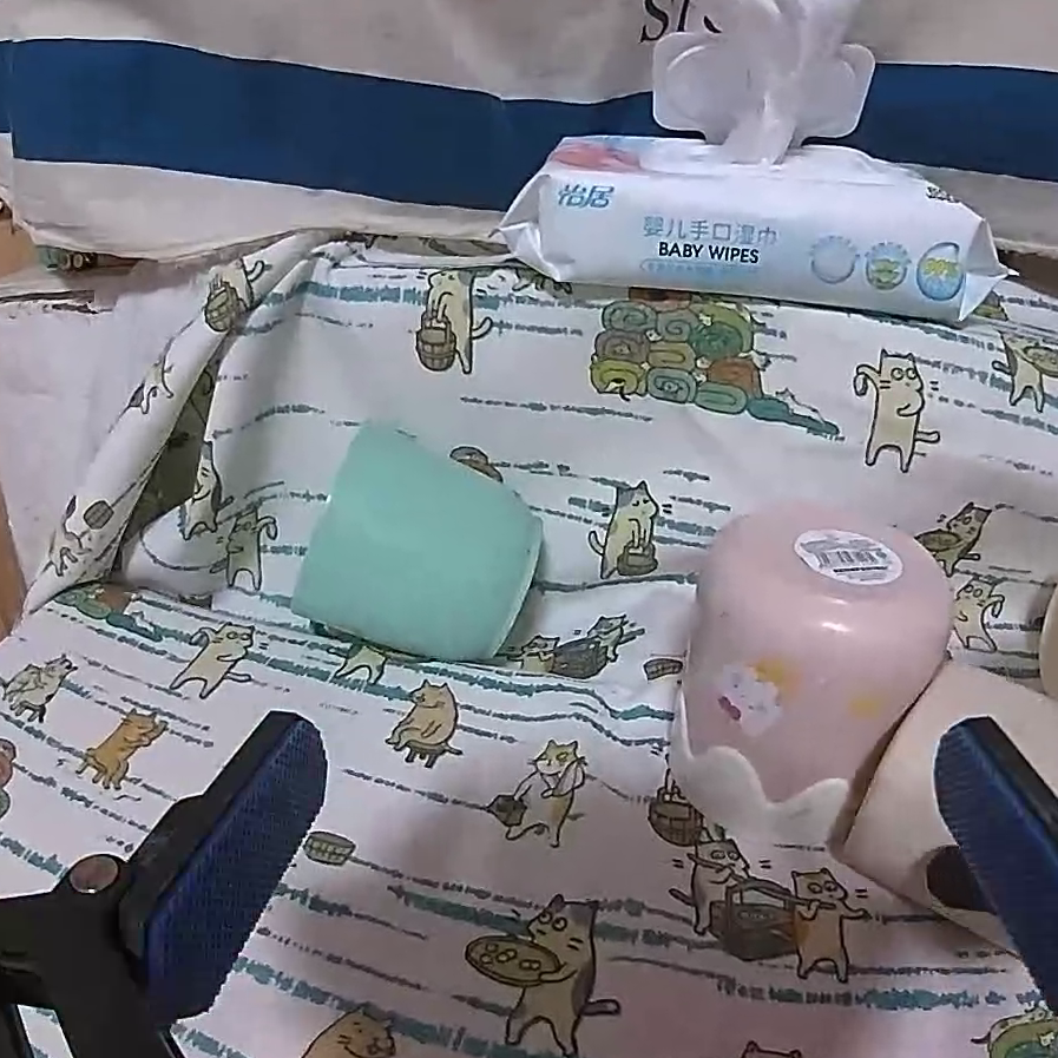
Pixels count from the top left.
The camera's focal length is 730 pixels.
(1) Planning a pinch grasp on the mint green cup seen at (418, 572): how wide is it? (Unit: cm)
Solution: 8.9 cm
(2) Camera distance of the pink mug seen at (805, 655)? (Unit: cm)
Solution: 19.2 cm
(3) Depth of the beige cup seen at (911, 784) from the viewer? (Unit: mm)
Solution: 180 mm
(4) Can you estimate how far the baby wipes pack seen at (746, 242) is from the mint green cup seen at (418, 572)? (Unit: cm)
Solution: 18.4 cm
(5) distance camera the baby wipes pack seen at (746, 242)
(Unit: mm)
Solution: 273 mm
